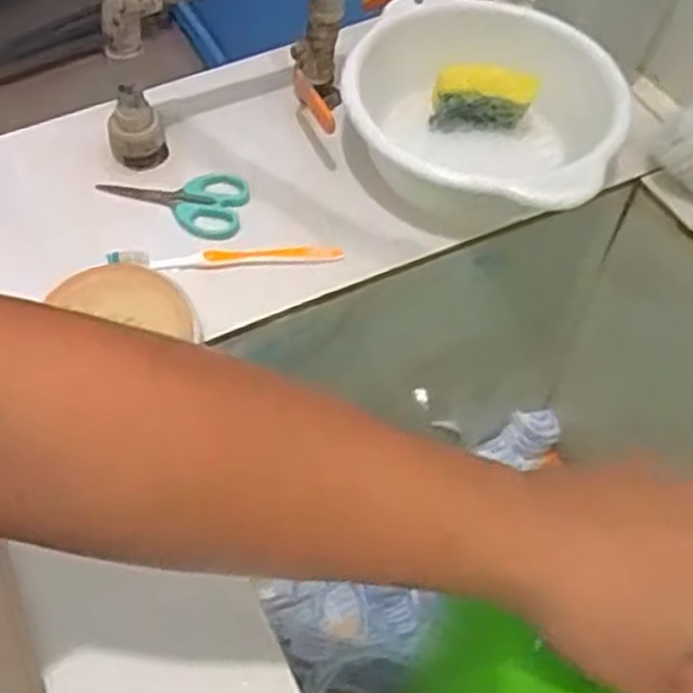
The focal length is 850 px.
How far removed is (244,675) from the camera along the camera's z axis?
50.3 cm

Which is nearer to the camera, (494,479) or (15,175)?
(494,479)

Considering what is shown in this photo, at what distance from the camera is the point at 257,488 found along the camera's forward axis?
12.55 inches

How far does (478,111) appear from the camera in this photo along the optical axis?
70.3cm

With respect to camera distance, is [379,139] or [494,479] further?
[379,139]

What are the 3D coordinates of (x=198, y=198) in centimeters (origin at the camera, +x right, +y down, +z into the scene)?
(-11.7, -11.8, 65.3)

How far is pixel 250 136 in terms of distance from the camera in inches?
28.80

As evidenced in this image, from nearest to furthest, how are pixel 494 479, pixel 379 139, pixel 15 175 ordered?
pixel 494 479 < pixel 379 139 < pixel 15 175

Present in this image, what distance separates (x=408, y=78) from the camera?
0.695m

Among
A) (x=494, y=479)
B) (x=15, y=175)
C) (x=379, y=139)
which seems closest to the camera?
(x=494, y=479)

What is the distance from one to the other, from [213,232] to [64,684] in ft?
1.059

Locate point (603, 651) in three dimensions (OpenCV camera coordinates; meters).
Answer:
(0.093, 0.111, 0.375)

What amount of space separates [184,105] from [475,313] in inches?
12.19

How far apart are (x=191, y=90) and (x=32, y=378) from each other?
20.28 inches

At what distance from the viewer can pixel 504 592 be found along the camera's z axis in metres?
0.364

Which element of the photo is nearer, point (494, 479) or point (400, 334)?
point (494, 479)

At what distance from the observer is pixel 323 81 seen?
698 millimetres

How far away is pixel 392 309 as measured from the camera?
719 mm

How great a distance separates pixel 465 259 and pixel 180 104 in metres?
0.280

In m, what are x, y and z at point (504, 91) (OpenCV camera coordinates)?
(0.119, -0.201, 0.668)

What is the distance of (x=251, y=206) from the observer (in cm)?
66.7

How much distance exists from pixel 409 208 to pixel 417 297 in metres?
0.073

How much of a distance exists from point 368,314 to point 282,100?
0.206 metres
